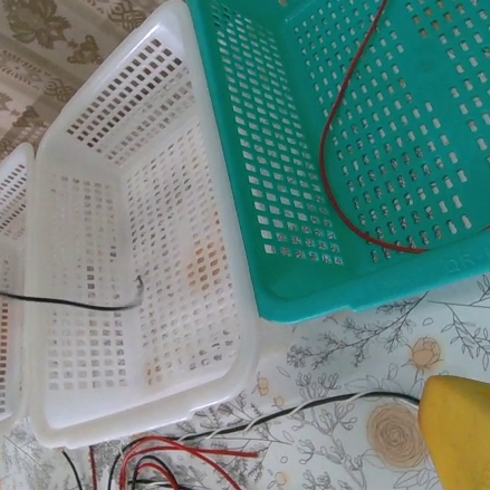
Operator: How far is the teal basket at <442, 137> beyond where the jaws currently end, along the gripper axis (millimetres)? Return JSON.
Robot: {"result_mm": 234}
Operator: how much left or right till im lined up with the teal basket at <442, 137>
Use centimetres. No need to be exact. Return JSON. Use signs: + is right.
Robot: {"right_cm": 17}
